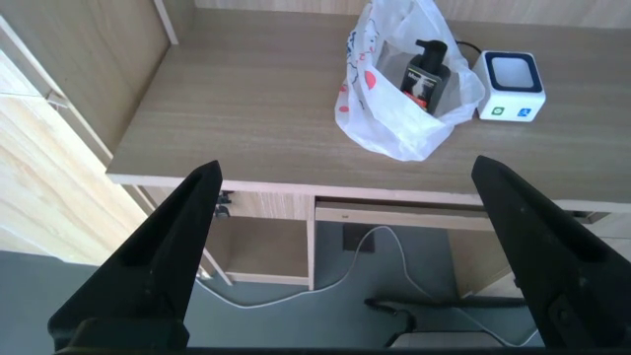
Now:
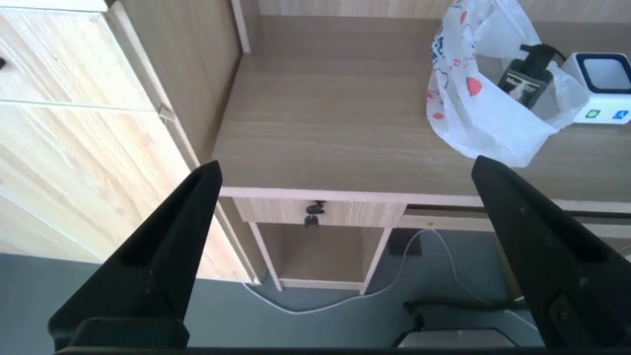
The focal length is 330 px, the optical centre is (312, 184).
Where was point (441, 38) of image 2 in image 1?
[354, 33]
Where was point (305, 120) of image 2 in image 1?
[219, 112]
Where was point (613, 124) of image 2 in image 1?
[519, 122]
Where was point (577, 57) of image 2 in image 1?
[486, 55]
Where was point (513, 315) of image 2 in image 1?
[459, 312]
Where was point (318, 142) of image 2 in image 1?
[228, 133]
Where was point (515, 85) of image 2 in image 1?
[416, 80]
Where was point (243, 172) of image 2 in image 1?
[147, 160]
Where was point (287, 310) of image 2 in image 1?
[236, 304]
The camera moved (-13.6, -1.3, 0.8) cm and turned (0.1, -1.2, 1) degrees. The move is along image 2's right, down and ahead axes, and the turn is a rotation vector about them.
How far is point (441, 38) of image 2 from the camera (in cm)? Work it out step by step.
Match in image 1: (354, 33)
Lens distortion: small
Without the rotation = (354, 33) rotated by (-0.1, 1.2, -1) degrees = (358, 33)
Parallax in x = 358 - 441 = -83 px
Pixels from centre = 358 - 312 = 46 px
Depth = (focal length * move right - pixels from centre * move ahead) / parallax = (330 * (-13.6) - 46 * 0.8) / (-83) = (-4488 - 36.8) / (-83) = -4524.8 / (-83) = 54.5 cm
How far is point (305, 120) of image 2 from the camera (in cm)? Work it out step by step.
Match in image 1: (219, 112)
Lens distortion: small
Without the rotation = (219, 112) rotated by (-0.1, 1.2, -1) degrees = (225, 115)
Parallax in x = 225 - 305 = -80 px
Pixels from centre = 225 - 312 = -87 px
Depth = (focal length * move right - pixels from centre * move ahead) / parallax = (330 * (-13.6) - (-87) * 0.8) / (-80) = (-4488 - (-69.6)) / (-80) = -4418.4 / (-80) = 55.2 cm
